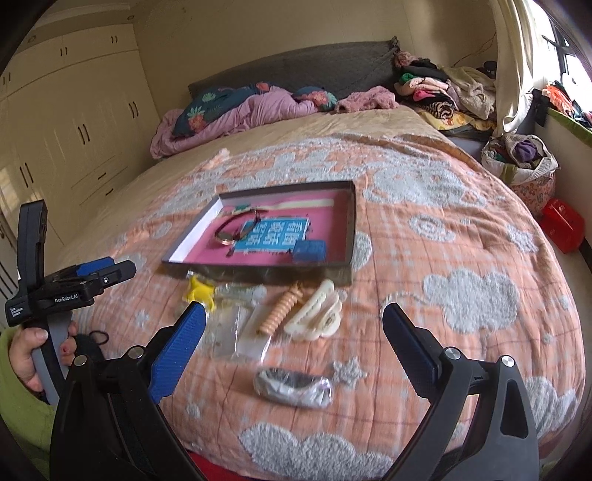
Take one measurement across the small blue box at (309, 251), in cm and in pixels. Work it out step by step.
Real size ~ 4.4 cm
Opposite edges: (292, 251), (326, 251)
Size in pixels = 326 - 292 = 34 px
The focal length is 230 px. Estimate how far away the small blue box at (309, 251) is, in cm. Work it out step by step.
Distance from the camera = focal length * real size / size in pixels = 230 * 4.4 / 34 = 29.8 cm
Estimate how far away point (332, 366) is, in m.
0.200
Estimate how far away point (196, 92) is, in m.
1.905
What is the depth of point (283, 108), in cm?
136.8
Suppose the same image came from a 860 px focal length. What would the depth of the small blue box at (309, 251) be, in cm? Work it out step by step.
Distance from the camera = focal length * real size / size in pixels = 860 * 4.4 / 34 = 111.3 cm
